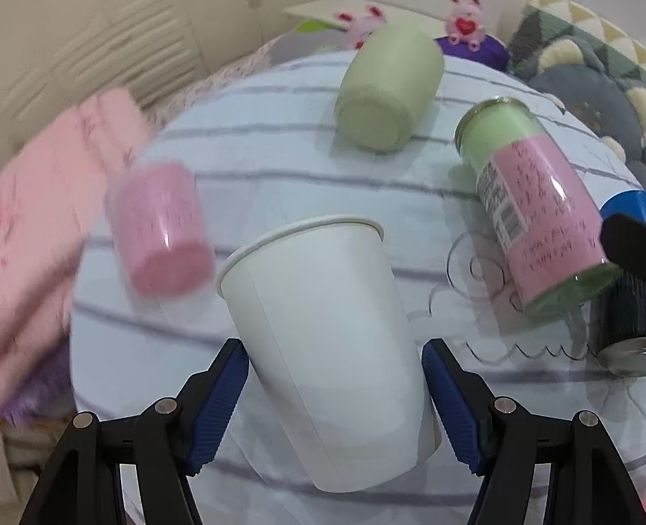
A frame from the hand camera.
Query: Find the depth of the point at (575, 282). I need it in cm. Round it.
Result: The point at (575, 282) sits about 11 centimeters away.
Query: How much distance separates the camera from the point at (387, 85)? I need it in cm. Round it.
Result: Depth: 18 centimeters.
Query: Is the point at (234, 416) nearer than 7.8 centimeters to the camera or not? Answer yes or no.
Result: no
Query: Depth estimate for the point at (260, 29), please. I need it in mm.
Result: The camera is 1461 millimeters from the point at (260, 29).
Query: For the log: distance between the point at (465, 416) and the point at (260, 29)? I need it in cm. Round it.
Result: approx 205 centimeters
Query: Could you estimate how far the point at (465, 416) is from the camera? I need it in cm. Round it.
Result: The depth is 7 centimeters.
